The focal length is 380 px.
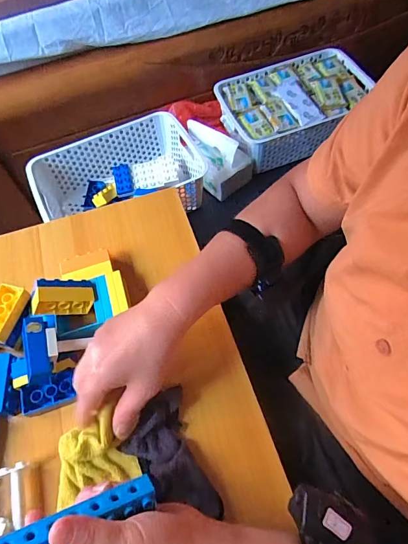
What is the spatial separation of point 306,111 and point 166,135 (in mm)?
296

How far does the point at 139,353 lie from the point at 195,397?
114 millimetres

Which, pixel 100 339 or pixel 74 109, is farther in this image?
pixel 74 109

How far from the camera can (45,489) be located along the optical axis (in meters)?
0.400

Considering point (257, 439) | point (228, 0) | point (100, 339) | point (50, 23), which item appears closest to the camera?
point (100, 339)

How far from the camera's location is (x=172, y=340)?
371mm

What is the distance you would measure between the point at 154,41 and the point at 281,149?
36.0 cm

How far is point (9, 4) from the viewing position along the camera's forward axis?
0.711 metres

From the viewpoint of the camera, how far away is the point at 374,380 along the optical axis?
31.0 centimetres

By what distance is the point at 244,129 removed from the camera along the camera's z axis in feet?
2.497

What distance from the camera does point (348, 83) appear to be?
2.628 feet

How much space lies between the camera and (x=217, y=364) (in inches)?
18.18

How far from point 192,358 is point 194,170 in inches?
17.39

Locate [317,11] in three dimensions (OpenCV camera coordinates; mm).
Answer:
(257, -591, 833)

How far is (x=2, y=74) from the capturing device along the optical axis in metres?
0.765

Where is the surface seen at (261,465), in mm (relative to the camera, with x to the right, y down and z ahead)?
(61, 203, 412)

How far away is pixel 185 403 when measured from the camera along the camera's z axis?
432 millimetres

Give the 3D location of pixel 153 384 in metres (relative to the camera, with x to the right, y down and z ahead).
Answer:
(-0.048, 0.106, 0.368)

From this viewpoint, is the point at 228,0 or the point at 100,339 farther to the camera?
the point at 228,0

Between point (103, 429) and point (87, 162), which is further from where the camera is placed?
point (87, 162)

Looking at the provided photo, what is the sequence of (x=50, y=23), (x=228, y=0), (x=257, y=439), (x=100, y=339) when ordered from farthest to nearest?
(x=228, y=0) → (x=50, y=23) → (x=257, y=439) → (x=100, y=339)

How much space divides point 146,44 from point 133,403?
748 millimetres

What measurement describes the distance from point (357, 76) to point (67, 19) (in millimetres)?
624
